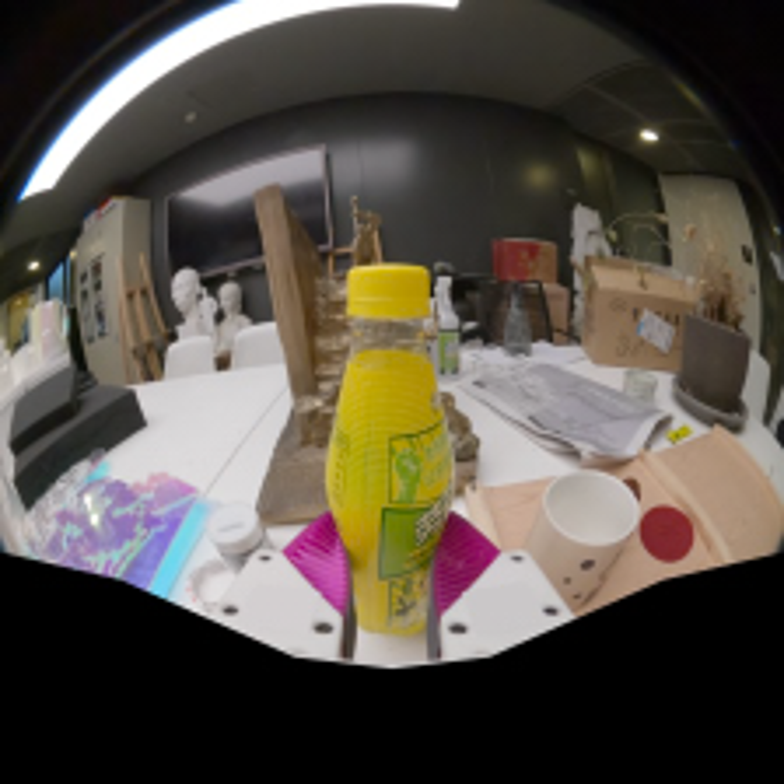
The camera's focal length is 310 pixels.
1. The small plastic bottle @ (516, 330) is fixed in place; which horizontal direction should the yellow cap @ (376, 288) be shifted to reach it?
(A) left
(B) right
B
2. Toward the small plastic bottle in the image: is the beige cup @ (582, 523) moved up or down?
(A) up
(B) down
A
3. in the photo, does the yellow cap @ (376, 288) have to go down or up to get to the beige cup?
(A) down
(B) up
A
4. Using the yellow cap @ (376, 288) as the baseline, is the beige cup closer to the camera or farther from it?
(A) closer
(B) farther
B
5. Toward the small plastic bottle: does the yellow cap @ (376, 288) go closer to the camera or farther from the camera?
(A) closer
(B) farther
B
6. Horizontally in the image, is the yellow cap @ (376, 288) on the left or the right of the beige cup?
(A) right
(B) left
B
